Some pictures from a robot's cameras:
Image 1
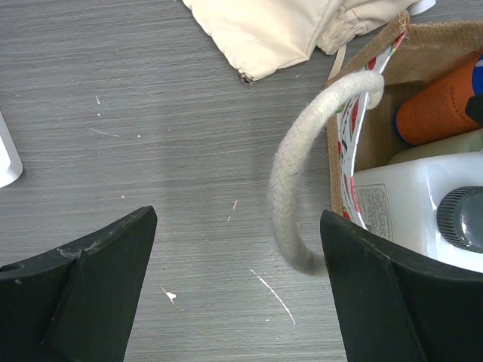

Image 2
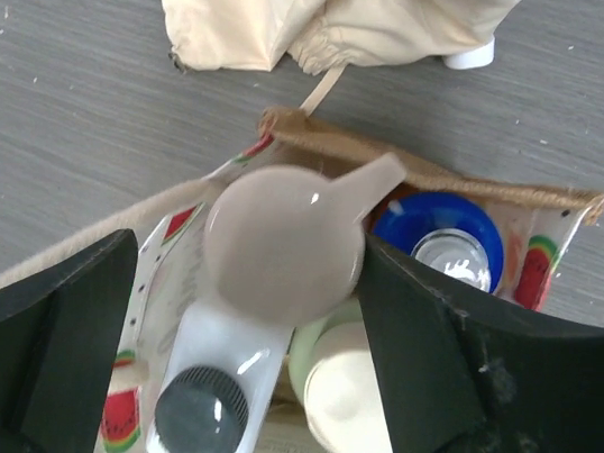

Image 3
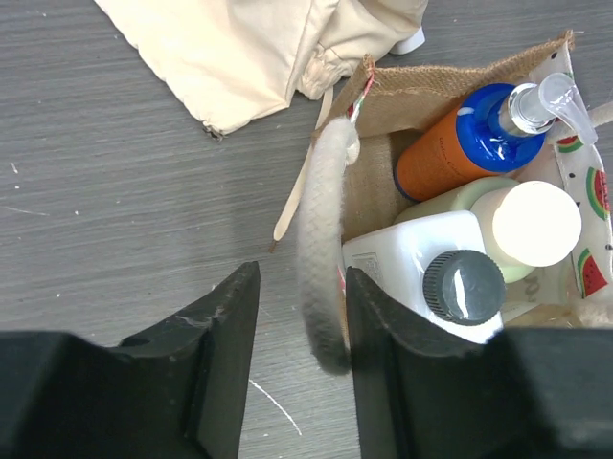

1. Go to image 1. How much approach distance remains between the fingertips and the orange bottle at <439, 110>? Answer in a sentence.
The orange bottle at <439, 110> lies ahead of the gripper tips, along the gripper axis, by 11.9 cm.
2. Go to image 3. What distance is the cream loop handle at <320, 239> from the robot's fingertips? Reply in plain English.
Distance from the fingertips to the cream loop handle at <320, 239>: 3.7 cm.
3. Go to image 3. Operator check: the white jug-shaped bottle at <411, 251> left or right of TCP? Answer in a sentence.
The white jug-shaped bottle at <411, 251> is positioned to the gripper's right.
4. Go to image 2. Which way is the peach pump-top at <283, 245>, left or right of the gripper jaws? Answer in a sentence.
Aligning the TCP with the peach pump-top at <283, 245> requires a shift to the right.
